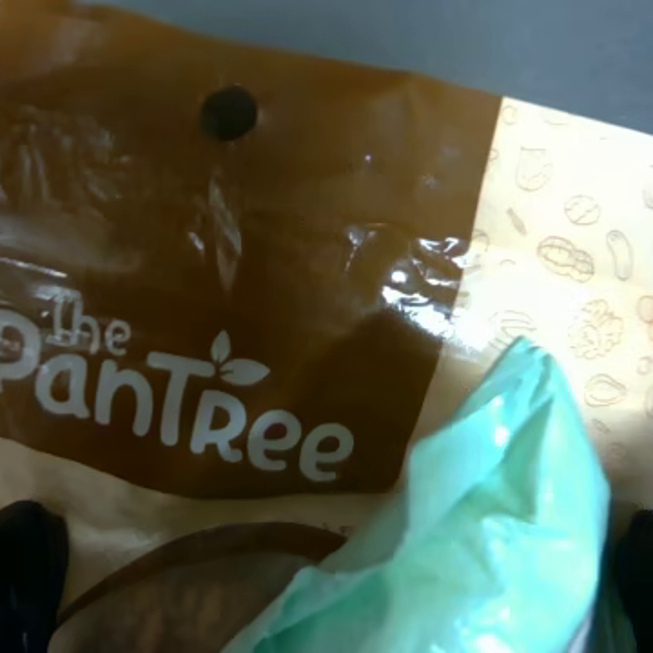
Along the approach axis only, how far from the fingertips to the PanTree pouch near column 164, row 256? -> around 16 mm
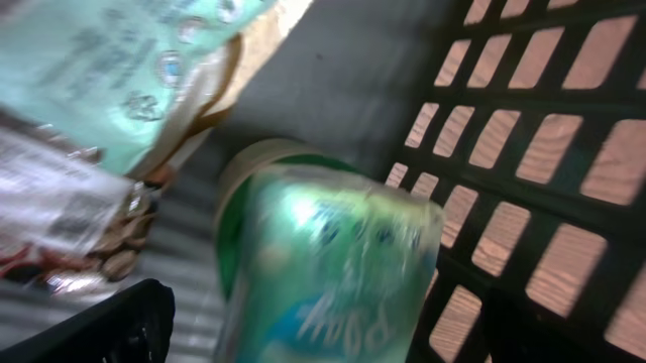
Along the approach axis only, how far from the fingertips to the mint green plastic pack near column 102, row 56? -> around 43 mm
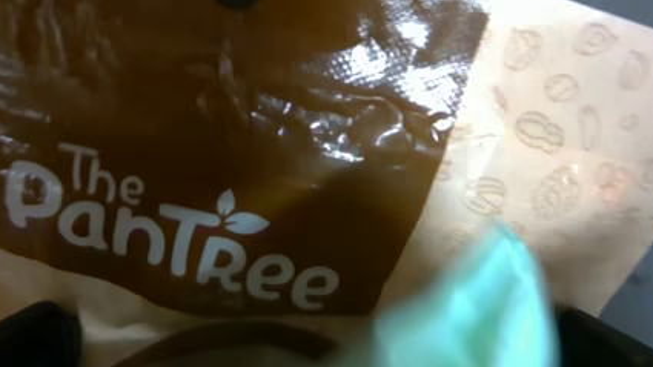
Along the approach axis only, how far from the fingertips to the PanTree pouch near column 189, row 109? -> around 10 mm
